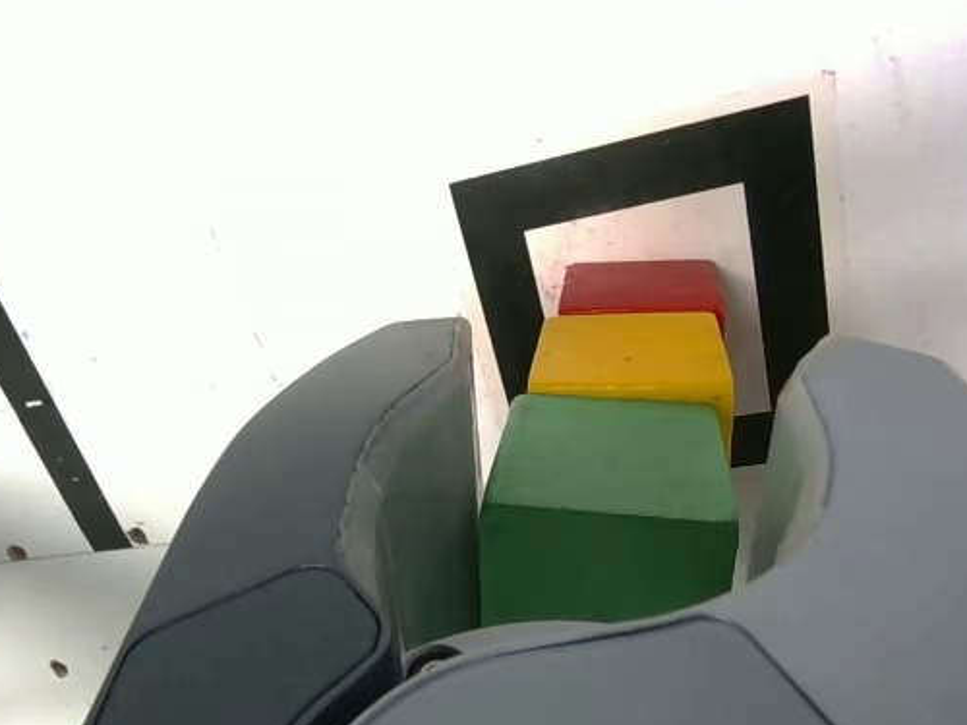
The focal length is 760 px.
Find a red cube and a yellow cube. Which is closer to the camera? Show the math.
Red cube: pixel (672, 287), depth ≈ 19.6 cm
Yellow cube: pixel (629, 356), depth ≈ 15.9 cm
Depths: 15.9 < 19.6
Answer: yellow cube
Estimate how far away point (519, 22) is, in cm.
19.7
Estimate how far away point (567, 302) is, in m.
0.193
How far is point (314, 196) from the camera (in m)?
0.228
